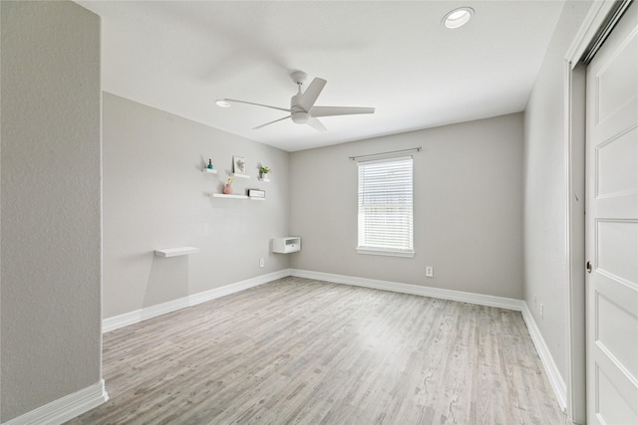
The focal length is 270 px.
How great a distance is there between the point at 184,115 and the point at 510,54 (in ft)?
11.6

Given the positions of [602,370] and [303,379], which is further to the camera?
[303,379]

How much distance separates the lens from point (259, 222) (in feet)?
15.4

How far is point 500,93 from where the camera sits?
2836 mm

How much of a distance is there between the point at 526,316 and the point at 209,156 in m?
4.43

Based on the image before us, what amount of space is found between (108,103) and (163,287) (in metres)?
2.17

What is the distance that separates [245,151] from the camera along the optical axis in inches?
173

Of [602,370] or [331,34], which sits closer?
[602,370]

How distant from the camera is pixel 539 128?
7.72 ft

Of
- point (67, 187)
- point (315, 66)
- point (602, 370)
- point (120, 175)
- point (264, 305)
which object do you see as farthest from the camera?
point (264, 305)

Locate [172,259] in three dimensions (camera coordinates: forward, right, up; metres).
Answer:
(3.42, -1.87, -0.60)

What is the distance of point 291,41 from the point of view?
6.53ft

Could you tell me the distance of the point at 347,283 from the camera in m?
4.70

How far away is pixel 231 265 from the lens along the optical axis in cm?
419

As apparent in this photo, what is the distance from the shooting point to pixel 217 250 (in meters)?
3.98

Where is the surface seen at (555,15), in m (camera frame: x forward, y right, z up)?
(1.72, 1.53, 1.27)

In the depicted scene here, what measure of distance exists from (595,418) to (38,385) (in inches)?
118

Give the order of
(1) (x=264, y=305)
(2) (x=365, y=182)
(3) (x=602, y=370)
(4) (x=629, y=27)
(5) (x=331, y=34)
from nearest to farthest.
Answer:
1. (4) (x=629, y=27)
2. (3) (x=602, y=370)
3. (5) (x=331, y=34)
4. (1) (x=264, y=305)
5. (2) (x=365, y=182)

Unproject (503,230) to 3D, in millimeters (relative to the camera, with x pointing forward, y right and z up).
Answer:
(3463, 2397, -233)

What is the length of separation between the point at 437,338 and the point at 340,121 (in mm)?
2844

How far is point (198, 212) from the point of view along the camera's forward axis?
3729 mm

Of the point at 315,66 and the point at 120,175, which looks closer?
the point at 315,66

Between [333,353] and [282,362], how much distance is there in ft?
1.48
